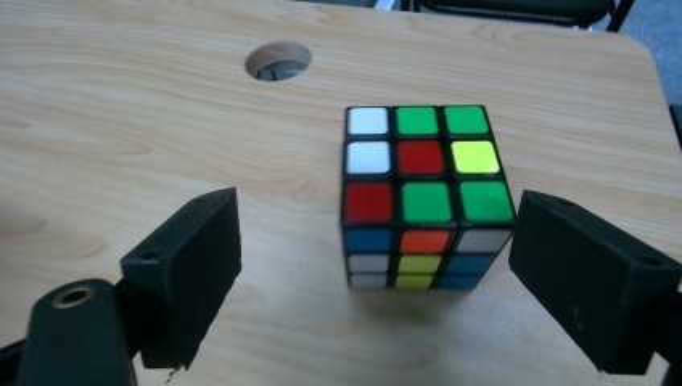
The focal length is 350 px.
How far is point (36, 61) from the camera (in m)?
0.279
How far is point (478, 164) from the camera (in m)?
0.122
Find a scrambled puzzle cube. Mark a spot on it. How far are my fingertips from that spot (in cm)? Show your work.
Where the fingertips would meet: pixel (368, 213), depth: about 11.2 cm
Scrambled puzzle cube: pixel (430, 213), depth: about 11.2 cm
Ahead = object depth - fingertip depth = 11.2 - 11.2 = 0.0 cm
Right of the fingertips: about 2.0 cm
Down from the fingertips: about 0.0 cm
Total distance = sqrt(ahead^2 + right^2 + down^2) = sqrt(0.0^2 + 2.0^2 + 0.0^2) = 2.0 cm
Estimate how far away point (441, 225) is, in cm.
11.0
